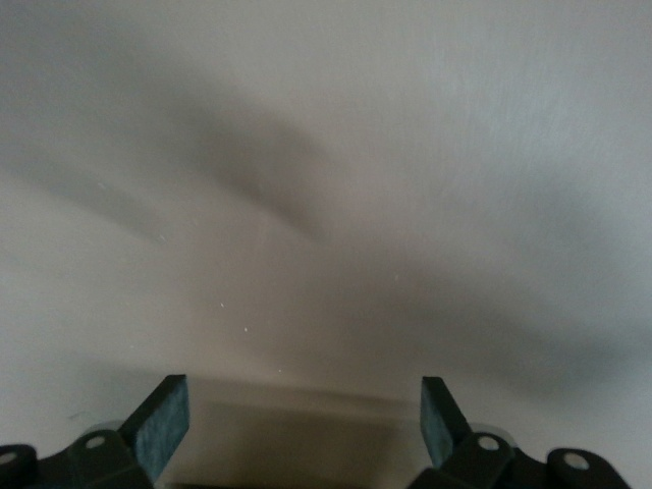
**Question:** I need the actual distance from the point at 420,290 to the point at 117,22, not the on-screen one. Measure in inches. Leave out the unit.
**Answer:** 8.7

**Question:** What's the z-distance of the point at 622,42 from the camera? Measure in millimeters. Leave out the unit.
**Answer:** 188

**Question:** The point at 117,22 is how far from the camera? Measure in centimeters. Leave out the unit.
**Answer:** 17.8

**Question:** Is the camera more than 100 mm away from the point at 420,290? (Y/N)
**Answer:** Y

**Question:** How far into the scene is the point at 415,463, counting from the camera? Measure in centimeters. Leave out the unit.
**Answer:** 37.5

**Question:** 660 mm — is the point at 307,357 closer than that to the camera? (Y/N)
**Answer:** Y

